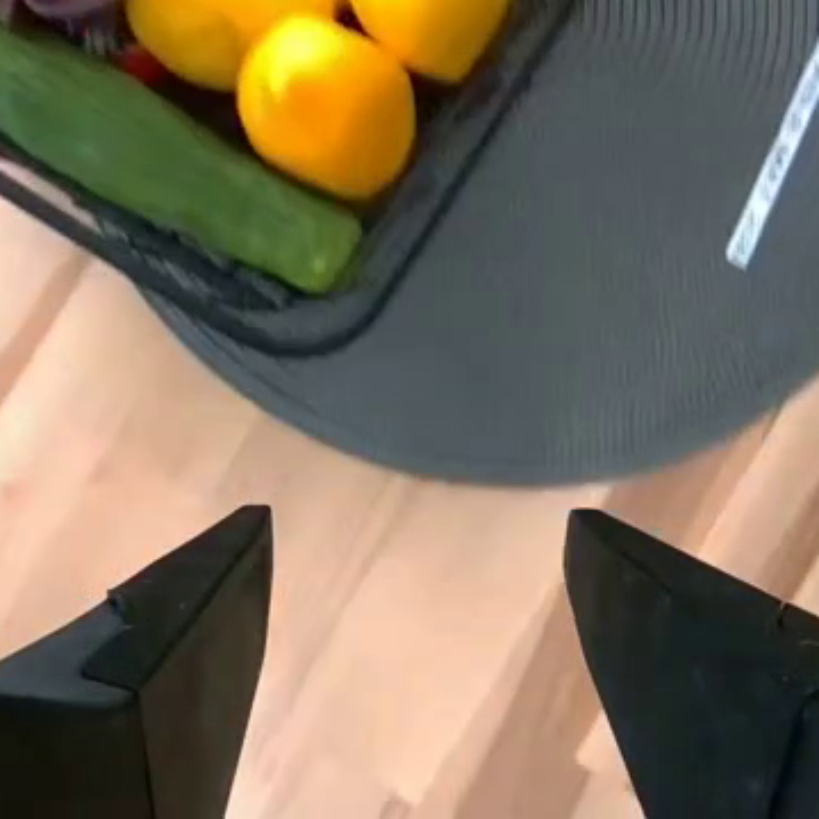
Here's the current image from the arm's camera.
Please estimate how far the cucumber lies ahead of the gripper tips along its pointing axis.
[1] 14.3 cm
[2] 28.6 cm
1
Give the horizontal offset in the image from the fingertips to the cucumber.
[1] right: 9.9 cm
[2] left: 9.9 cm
2
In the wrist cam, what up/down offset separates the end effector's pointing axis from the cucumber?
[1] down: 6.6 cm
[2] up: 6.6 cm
2
